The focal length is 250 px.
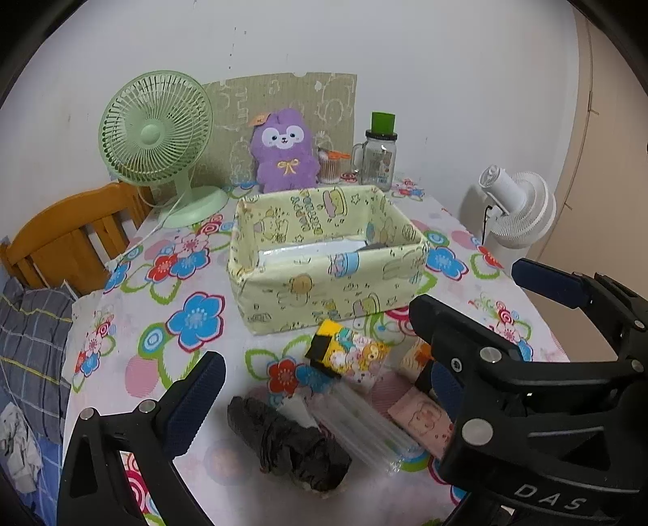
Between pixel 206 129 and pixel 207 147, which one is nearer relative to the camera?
pixel 206 129

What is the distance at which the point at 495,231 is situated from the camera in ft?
2.166

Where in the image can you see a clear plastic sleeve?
[365, 425]

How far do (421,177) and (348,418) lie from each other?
71.9cm

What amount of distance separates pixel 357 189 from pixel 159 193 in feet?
1.811

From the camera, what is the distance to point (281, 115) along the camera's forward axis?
469 millimetres

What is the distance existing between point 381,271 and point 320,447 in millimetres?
164

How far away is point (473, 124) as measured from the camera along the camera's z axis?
572mm

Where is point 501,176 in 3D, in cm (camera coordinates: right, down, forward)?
(51.0, -31.0, 54.3)

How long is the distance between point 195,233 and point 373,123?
0.432 metres

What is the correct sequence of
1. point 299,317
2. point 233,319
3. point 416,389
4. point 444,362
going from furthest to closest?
point 233,319, point 299,317, point 416,389, point 444,362

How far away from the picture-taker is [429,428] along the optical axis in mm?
185

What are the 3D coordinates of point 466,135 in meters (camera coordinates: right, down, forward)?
(0.444, -0.470, 0.599)

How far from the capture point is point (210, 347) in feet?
0.836

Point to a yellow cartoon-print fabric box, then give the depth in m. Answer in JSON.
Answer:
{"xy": [324, 291], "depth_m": 0.232}

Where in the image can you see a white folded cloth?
[312, 251]

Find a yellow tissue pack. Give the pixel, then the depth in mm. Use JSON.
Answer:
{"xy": [348, 356], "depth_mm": 228}

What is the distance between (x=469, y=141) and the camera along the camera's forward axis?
0.613m

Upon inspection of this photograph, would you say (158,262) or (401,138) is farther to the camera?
(401,138)

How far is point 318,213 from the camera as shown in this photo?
13.32 inches

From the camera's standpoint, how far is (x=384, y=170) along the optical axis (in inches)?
19.96
